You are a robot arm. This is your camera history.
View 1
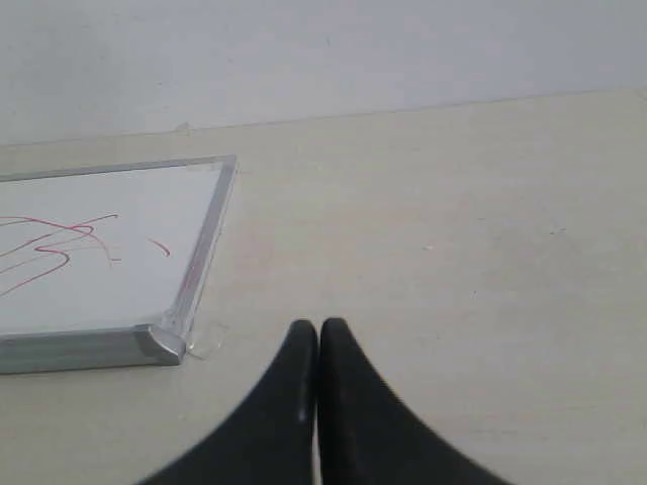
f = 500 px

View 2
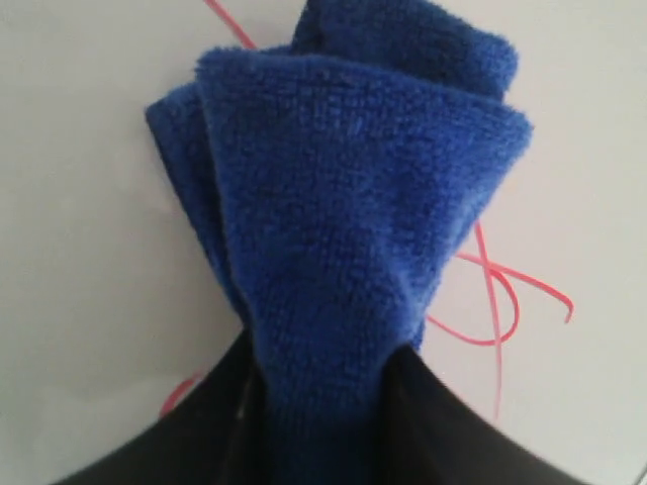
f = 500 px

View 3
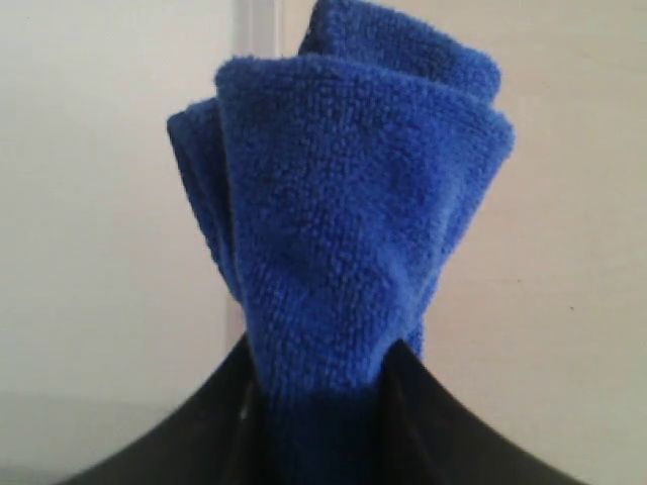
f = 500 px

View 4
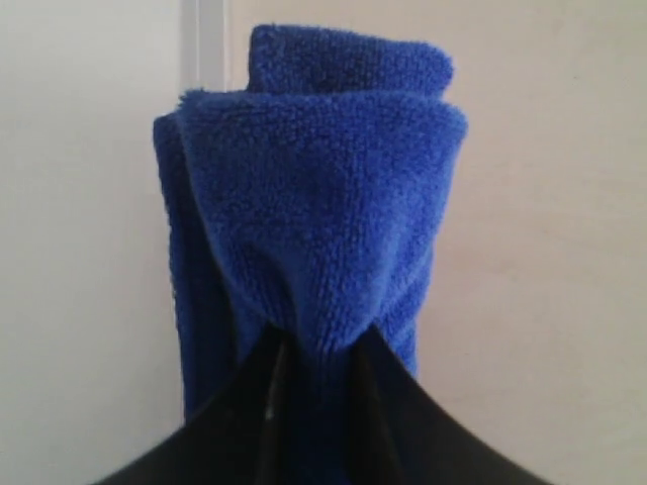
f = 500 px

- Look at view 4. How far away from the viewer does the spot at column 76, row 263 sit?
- Roughly 17.9 cm.
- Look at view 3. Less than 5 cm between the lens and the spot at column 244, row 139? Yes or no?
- No.
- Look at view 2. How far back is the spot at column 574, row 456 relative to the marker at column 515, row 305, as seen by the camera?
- Roughly 3.0 cm.
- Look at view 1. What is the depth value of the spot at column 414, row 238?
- Roughly 44.3 cm.
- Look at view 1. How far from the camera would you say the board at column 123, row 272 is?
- Roughly 44.1 cm.
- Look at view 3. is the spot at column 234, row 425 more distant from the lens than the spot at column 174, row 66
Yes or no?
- No.
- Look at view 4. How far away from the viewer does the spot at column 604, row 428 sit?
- Roughly 16.9 cm.
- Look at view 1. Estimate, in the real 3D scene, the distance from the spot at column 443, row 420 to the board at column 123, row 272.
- Roughly 29.5 cm.
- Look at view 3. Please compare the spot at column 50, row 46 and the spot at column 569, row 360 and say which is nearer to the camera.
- The spot at column 569, row 360.
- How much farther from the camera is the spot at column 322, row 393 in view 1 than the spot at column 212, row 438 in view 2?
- 3.0 cm.
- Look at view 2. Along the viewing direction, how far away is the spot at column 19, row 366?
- Roughly 11.1 cm.
